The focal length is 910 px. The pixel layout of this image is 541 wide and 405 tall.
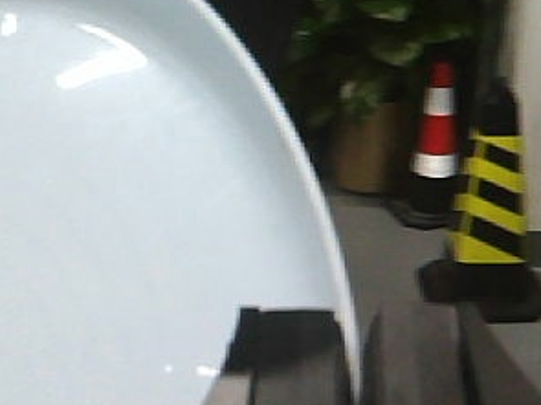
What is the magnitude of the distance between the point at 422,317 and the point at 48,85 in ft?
0.408

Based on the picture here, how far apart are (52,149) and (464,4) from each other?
2.622 metres

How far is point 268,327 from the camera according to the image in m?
0.108

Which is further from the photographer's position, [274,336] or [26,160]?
[26,160]

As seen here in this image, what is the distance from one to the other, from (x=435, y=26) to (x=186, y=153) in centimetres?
253.8

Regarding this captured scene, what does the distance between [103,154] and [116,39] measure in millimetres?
25

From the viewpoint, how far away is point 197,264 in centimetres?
18.8

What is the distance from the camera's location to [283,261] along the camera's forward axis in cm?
17.7

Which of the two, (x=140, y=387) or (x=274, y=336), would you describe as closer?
(x=274, y=336)

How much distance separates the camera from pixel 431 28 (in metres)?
2.629

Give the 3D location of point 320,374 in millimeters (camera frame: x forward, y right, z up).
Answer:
(98, 5, -18)

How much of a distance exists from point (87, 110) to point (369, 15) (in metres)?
2.588

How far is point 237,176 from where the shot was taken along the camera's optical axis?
0.185 metres

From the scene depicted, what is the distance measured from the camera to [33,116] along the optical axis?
20.4cm

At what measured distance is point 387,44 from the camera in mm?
2631

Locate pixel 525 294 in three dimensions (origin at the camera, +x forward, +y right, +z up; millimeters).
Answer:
(2383, 655, -236)

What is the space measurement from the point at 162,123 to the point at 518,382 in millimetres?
114

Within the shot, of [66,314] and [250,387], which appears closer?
[250,387]

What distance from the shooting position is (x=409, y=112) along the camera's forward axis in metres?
2.970

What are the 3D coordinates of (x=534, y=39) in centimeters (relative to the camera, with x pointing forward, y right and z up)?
(240.2, 69.9, 43.1)

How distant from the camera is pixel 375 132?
2992mm
